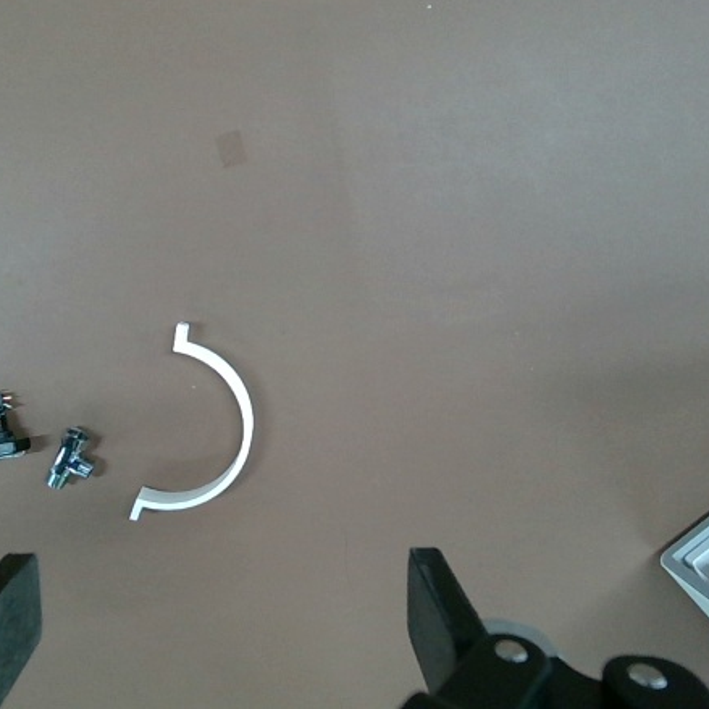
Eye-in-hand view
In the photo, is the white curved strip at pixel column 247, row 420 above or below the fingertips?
Above.

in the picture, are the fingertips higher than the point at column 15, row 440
No.

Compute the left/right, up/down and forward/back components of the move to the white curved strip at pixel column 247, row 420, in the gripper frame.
Left by 0.8 centimeters, then down by 6.0 centimeters, then forward by 41.7 centimeters.

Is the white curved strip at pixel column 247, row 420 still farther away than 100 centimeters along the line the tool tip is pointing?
No.

